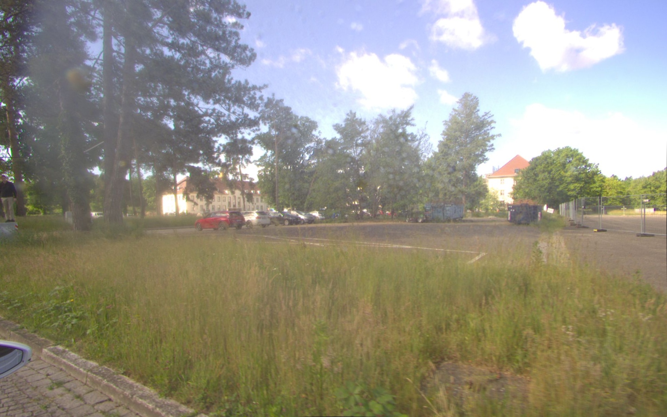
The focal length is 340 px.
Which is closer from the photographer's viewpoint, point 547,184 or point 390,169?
point 390,169

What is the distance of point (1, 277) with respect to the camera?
21.9 feet

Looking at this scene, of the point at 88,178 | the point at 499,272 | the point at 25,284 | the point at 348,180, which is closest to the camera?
the point at 499,272

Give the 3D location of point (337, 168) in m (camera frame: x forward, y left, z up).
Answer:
(32.77, -0.38, 4.32)

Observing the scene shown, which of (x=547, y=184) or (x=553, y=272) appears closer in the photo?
(x=553, y=272)

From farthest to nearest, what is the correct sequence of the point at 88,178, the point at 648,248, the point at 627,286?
1. the point at 88,178
2. the point at 648,248
3. the point at 627,286

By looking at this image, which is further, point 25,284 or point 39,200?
point 39,200

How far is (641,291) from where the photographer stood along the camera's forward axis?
473 centimetres

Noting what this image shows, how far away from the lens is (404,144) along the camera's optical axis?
33941mm

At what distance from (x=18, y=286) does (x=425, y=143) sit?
2874 cm

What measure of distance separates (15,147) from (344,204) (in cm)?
3029

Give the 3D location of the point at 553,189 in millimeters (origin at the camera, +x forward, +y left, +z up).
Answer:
(67720, -43519, 4873)

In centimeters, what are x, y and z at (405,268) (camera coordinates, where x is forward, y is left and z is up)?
(567, -119, -86)

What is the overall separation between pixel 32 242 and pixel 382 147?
81.6 feet

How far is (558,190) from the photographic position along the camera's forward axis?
216 ft

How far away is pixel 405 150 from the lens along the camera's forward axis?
3046cm

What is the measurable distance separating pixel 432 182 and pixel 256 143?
59.5 ft

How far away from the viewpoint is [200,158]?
2042cm

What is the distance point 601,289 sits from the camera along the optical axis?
5000mm

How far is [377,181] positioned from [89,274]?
2467 centimetres

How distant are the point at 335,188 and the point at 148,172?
63139 mm

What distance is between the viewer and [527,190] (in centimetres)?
7816

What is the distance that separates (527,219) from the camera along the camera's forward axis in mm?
27539
